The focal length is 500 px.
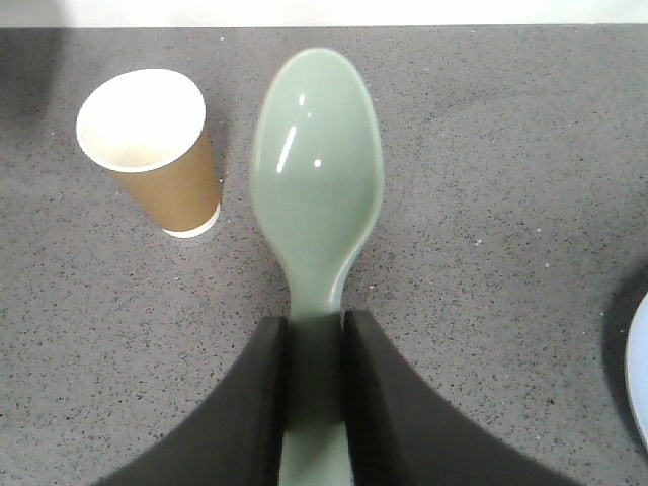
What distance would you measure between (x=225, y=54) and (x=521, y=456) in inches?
21.96

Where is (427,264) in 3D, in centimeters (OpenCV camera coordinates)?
(9.9, 3.7, 42.7)

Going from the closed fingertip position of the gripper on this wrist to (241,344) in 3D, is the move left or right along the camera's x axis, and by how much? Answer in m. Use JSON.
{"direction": "left", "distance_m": 0.057}

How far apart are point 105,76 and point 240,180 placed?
0.21 meters

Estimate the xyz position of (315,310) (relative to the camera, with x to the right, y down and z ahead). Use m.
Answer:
(0.001, 0.021, 0.117)

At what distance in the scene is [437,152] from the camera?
485 millimetres

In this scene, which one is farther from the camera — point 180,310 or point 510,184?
point 510,184

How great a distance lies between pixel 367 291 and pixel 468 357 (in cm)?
9.4

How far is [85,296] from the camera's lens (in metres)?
0.42

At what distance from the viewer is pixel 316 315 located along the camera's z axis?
116 millimetres

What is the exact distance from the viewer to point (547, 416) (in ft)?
1.20

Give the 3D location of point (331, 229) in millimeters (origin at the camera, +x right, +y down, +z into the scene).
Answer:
(5, 2, 141)

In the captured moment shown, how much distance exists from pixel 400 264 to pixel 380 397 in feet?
1.16

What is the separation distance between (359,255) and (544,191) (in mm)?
182

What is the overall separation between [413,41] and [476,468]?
560 mm

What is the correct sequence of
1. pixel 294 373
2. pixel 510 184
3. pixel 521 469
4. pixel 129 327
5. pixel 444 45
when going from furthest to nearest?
1. pixel 444 45
2. pixel 510 184
3. pixel 129 327
4. pixel 294 373
5. pixel 521 469

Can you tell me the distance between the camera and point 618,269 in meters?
0.42

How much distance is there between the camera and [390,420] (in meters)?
0.07

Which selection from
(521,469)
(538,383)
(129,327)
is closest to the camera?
(521,469)

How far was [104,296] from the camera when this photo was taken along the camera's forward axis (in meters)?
0.42

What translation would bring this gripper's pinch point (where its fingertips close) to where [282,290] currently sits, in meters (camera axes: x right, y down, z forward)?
(-0.025, 0.028, 0.300)

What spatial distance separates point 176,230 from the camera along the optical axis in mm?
433

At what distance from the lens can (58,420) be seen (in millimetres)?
377

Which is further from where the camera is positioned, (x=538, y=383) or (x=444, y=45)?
(x=444, y=45)

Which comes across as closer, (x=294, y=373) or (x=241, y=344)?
(x=294, y=373)

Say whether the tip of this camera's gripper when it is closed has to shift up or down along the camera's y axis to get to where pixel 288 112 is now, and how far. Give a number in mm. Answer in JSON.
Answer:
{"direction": "up", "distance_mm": 67}

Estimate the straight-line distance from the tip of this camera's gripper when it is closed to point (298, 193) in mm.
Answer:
51
